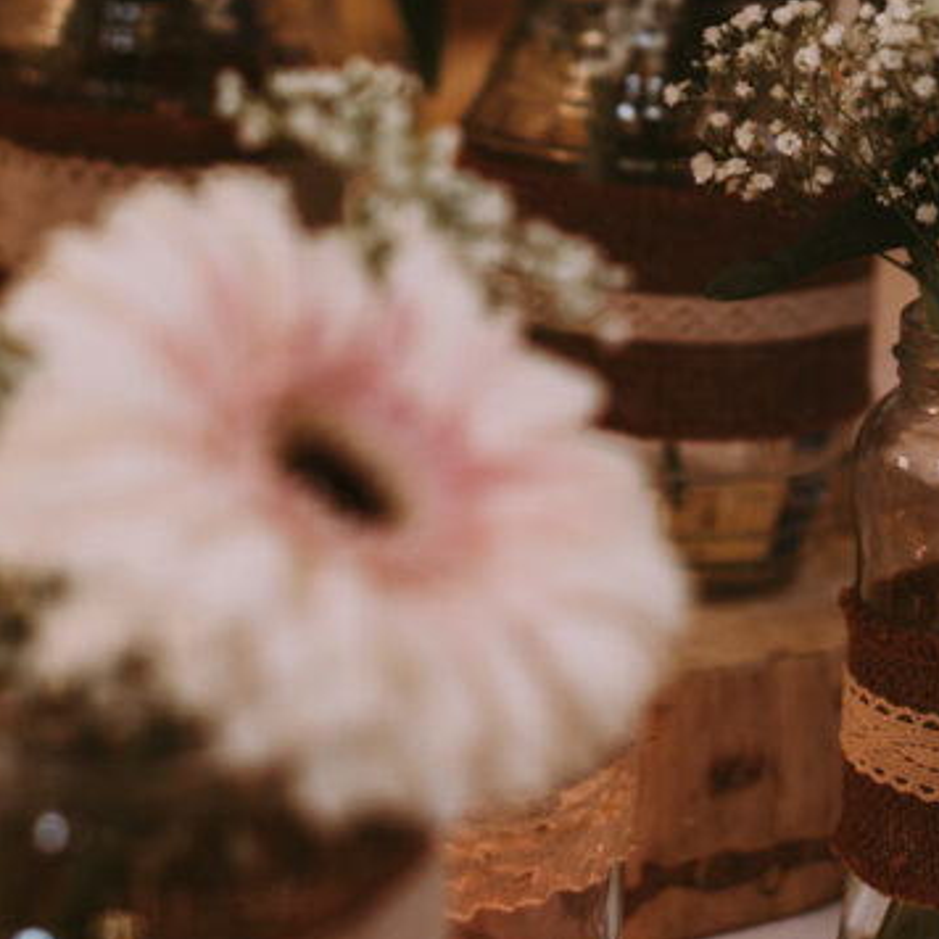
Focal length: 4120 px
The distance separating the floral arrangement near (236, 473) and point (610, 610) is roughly 5.3 centimeters.
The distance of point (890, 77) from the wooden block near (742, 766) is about 19.3 centimeters.
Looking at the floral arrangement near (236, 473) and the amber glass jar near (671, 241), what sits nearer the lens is the floral arrangement.
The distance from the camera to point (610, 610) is 55.1 centimeters.
